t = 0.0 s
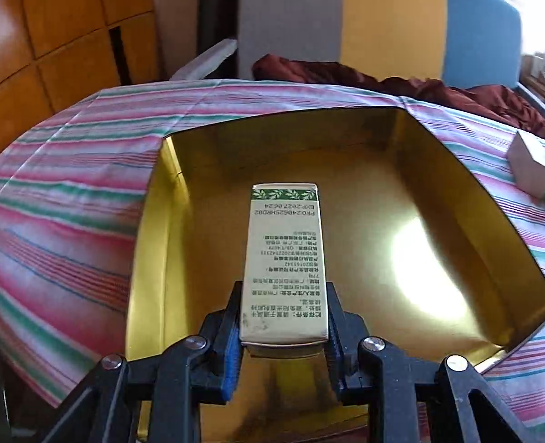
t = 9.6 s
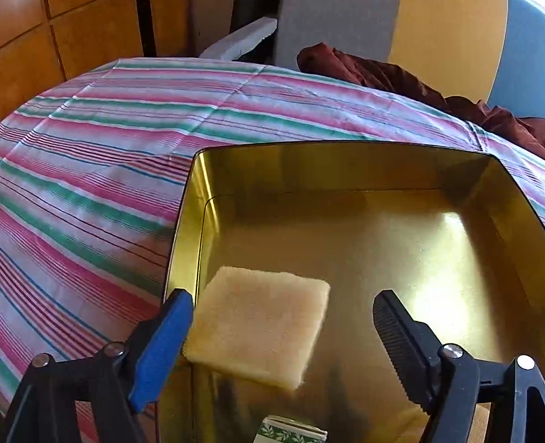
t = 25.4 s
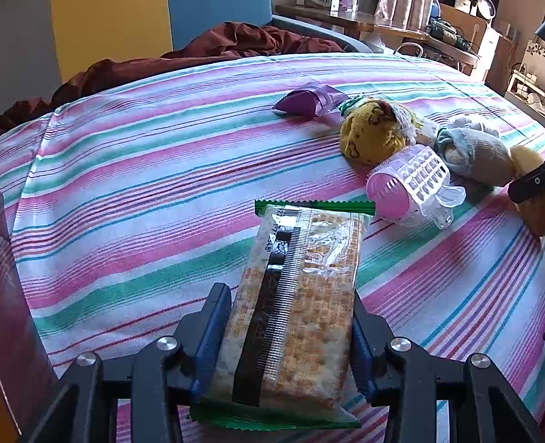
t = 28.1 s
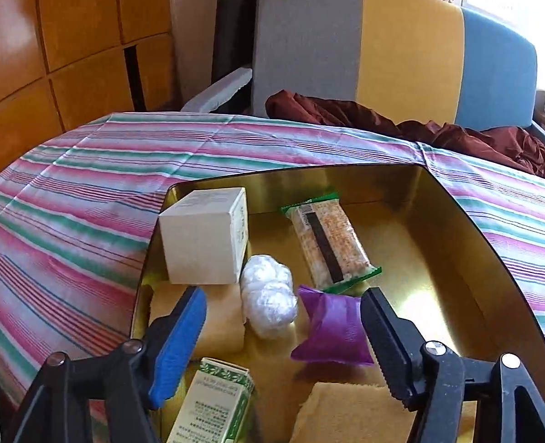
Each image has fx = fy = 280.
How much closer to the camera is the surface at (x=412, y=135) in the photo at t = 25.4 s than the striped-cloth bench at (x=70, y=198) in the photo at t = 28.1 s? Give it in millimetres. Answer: 142 millimetres
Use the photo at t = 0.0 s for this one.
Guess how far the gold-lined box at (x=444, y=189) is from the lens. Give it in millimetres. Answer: 241 millimetres
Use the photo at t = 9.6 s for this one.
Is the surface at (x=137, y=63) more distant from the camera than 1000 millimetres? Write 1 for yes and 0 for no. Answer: 0
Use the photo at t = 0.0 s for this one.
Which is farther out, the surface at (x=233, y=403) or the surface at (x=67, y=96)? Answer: the surface at (x=67, y=96)
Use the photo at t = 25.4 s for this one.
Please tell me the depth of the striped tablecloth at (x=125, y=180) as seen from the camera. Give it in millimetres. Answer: 187 millimetres
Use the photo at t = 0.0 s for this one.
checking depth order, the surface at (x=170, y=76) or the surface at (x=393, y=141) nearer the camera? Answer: the surface at (x=393, y=141)
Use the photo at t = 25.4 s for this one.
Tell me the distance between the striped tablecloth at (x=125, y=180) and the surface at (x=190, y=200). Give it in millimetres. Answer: 61 millimetres
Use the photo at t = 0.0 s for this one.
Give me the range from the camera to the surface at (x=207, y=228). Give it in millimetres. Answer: 243 millimetres
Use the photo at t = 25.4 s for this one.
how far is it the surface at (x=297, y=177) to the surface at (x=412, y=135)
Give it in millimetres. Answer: 101 millimetres
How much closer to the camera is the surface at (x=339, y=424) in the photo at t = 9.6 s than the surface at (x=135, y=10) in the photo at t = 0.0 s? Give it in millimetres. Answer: 720 millimetres
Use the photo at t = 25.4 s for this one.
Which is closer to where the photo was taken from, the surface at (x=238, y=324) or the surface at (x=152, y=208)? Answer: the surface at (x=238, y=324)
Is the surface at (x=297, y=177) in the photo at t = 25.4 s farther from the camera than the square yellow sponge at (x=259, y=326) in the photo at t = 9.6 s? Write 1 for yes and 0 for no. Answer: 1
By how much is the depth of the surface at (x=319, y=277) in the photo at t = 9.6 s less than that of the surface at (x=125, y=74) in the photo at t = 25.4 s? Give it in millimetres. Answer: 148 millimetres
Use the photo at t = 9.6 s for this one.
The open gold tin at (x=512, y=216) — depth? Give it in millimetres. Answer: 181 millimetres
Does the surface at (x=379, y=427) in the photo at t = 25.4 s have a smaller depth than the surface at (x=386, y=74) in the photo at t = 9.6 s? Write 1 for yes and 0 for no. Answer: 1
